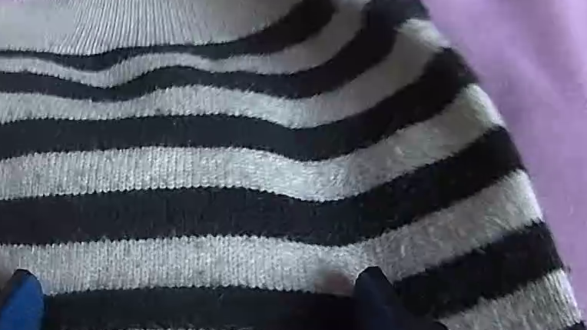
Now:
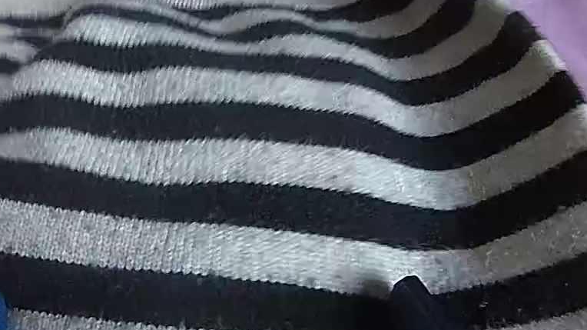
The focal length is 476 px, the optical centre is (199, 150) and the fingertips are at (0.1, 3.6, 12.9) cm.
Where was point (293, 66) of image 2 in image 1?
[170, 129]
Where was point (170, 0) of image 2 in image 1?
[60, 48]
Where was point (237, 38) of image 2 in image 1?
[117, 95]
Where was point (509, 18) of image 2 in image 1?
[437, 55]
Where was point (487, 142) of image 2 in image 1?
[400, 207]
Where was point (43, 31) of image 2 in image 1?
out of view
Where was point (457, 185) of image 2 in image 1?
[362, 264]
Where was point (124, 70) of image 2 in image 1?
out of view
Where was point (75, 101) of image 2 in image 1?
out of view
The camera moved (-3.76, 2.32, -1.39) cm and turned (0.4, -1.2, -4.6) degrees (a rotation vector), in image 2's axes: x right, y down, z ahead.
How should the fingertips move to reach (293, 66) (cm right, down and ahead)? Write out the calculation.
Same point in image 1: (170, 129)
Lens distortion: small
Corrected for the turn = (170, 129) rotated by (-0.4, 1.2, 4.6) degrees = (182, 130)
Disparity in x = 182 − 293 = -111 px
Pixels from centre = 182 − 199 = -17 px
Depth = (focal length × move right − pixels from centre × move ahead) ÷ disparity = (476 × (-3.76) − (-17) × (-1.39)) ÷ (-111) = (-1789.76 − 23.63) ÷ (-111) = -1813.39 ÷ (-111) = 16.3 cm
Right of the camera = (x − centre x) × depth ÷ focal length = (293 − 199) × 16.3 ÷ 476 = 3.2 cm
Down from the camera = (y − centre y) × depth ÷ focal length = (66 − 150) × 16.3 ÷ 476 = -2.9 cm
Offset = (right, down, depth) − fingertips = (3.2, -2.9, 16.3) − (0.1, 3.6, 12.9) = (3.1, -6.5, 3.4) cm
Between the fingers? no
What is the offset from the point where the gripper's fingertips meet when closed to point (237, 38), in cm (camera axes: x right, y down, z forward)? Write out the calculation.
Same point in image 1: (117, 95)
Lens distortion: small
Corrected for the turn = (117, 95) rotated by (-0.4, 1.2, 4.6) degrees = (132, 93)
Disparity in x = 132 − 237 = -105 px
Pixels from centre = 132 − 199 = -67 px
Depth = (focal length × move right − pixels from centre × move ahead) ÷ disparity = (476 × (-3.76) − (-67) × (-1.39)) ÷ (-105) = (-1789.76 − 93.13) ÷ (-105) = -1882.89 ÷ (-105) = 17.9 cm
Right of the camera = (x − centre x) × depth ÷ focal length = (237 − 199) × 17.9 ÷ 476 = 1.4 cm
Down from the camera = (y − centre y) × depth ÷ focal length = (38 − 150) × 17.9 ÷ 476 = -4.2 cm
Offset = (right, down, depth) − fingertips = (1.4, -4.2, 17.9) − (0.1, 3.6, 12.9) = (1.3, -7.8, 5.0) cm
Between the fingers? no
